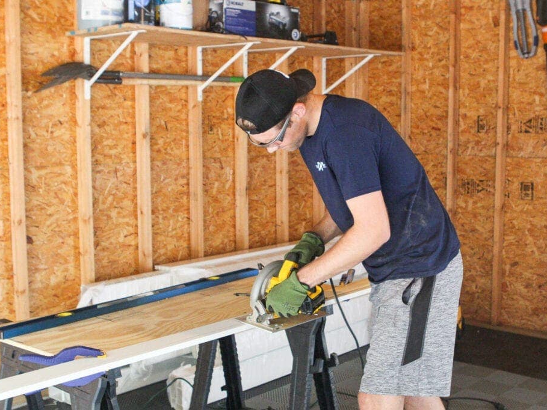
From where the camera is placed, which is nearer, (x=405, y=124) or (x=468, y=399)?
(x=468, y=399)

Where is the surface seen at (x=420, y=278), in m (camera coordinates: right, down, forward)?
(0.45, 0.23, 2.12)

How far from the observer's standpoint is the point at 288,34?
13.5ft

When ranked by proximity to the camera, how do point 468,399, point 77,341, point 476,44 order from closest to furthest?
point 77,341 → point 468,399 → point 476,44

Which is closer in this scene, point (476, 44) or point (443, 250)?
point (443, 250)

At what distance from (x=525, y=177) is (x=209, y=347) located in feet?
9.27

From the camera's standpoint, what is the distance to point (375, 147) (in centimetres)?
200

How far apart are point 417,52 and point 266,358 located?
2554 mm

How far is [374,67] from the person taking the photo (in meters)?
5.16

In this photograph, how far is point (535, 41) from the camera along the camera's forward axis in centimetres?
437

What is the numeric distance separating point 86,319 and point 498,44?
3.48 metres

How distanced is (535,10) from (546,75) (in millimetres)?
419

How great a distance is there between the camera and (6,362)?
2.07 metres

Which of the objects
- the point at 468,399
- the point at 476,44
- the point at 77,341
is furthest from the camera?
the point at 476,44

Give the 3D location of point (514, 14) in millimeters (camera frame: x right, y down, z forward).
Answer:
(1537, -1217, 4366)

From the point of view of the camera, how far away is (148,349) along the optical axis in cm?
193

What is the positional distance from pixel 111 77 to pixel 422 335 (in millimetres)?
2274

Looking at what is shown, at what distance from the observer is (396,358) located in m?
2.11

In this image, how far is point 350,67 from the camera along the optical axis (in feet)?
16.6

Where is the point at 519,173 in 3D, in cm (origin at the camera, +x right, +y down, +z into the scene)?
(165, -21, 461)

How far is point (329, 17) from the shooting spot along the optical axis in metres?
4.95

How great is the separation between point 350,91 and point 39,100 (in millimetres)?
2399
